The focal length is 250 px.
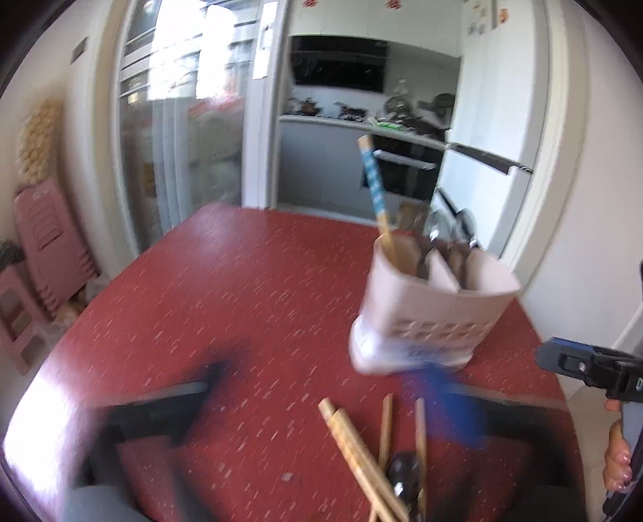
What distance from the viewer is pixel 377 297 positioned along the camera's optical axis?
21.4 cm

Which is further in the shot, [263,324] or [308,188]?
[308,188]

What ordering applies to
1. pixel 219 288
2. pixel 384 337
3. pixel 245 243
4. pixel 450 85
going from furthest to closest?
pixel 450 85
pixel 245 243
pixel 219 288
pixel 384 337

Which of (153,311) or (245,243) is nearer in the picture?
(153,311)

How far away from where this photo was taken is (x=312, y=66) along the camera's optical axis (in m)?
1.646

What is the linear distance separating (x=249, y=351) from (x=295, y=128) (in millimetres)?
1851

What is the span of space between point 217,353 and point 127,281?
0.744ft

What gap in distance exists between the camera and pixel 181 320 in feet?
0.899

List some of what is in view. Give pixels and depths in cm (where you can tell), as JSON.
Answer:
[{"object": "glass sliding door", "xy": [181, 140]}, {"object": "dark spoon", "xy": [404, 478], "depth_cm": 14.7}, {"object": "pink two-compartment utensil holder", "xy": [430, 313], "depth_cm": 19.5}, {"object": "red table", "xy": [241, 305], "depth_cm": 31.0}, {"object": "blue-patterned chopstick", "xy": [373, 189]}]

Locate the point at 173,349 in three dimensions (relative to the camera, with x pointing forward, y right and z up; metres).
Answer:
(0.236, -0.173, -0.086)

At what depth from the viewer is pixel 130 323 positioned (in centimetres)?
25.1

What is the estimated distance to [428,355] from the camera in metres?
0.234

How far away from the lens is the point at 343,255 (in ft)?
1.456

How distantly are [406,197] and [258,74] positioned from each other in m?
1.590

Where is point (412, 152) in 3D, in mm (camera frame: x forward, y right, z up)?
(1573, 645, 887)

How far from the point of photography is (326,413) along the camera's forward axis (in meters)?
0.206

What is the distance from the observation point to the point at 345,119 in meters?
1.715

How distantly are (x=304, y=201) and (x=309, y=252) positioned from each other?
1.649m
